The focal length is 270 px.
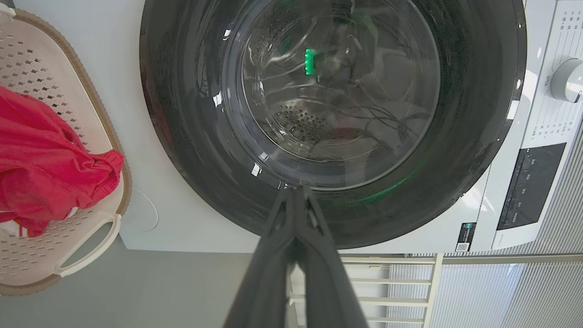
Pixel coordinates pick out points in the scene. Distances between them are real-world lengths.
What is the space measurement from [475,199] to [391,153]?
151 millimetres

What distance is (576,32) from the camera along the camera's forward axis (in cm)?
25.8

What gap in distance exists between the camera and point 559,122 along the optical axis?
1.028ft

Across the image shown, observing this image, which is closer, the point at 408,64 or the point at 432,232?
the point at 408,64

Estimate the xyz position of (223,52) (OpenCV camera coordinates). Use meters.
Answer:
(-0.088, -0.145, 0.337)

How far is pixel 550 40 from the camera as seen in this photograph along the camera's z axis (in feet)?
0.88

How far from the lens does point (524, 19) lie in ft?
0.79

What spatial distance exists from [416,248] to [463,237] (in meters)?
0.07

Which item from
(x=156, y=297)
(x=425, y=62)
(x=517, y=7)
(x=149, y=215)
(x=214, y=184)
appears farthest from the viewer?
(x=156, y=297)

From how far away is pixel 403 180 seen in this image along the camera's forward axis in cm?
36.0

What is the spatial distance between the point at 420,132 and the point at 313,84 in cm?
15.5

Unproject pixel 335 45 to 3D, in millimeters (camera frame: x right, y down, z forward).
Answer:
(57, -151, 327)

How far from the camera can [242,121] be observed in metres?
0.39

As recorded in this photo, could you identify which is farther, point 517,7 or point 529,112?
point 529,112

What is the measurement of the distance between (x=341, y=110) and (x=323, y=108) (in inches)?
0.99

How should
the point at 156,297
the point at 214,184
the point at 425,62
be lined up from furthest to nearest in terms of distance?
the point at 156,297 > the point at 214,184 > the point at 425,62

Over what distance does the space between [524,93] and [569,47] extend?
66mm

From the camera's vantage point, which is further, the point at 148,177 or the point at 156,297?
the point at 156,297

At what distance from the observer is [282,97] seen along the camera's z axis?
370mm

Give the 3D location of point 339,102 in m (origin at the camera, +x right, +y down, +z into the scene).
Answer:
(0.067, -0.084, 0.356)

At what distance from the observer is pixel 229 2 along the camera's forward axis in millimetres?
292

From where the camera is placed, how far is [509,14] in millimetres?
238

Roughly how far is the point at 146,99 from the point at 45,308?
1.167 ft
